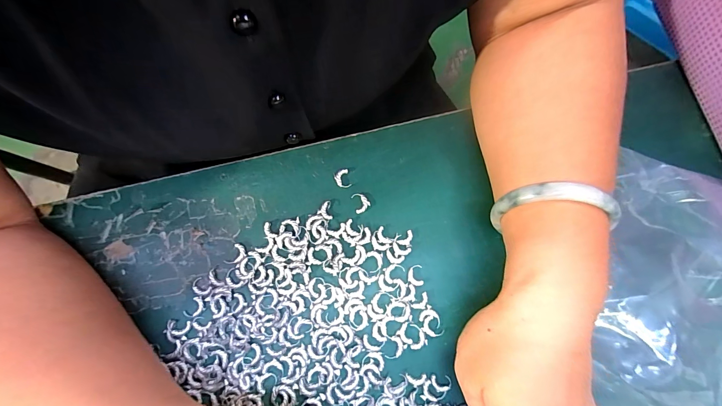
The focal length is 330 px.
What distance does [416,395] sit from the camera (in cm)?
22.6

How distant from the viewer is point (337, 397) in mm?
224

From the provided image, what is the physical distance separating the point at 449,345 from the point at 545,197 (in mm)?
122

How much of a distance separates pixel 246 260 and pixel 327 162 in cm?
9.5

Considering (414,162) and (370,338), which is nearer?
(370,338)

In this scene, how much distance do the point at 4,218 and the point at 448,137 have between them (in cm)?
30.1

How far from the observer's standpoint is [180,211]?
250 millimetres

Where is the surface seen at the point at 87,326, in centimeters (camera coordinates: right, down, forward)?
(-15.5, 7.0, 18.7)

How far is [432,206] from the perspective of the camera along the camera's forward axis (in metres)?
0.25

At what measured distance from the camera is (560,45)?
7.77 inches

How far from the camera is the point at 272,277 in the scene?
24.0 centimetres

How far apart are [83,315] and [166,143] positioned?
11.0cm

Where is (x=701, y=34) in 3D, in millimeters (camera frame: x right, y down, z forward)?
(248, -123, 241)

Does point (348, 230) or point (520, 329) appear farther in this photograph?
point (348, 230)

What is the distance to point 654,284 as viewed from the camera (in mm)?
222

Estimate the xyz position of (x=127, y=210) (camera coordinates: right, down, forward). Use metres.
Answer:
(-0.177, 0.005, 0.251)

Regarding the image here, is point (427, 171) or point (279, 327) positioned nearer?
point (279, 327)

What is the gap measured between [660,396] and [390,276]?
177mm

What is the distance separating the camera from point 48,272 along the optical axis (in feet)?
0.65

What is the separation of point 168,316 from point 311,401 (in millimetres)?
117

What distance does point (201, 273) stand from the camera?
241mm
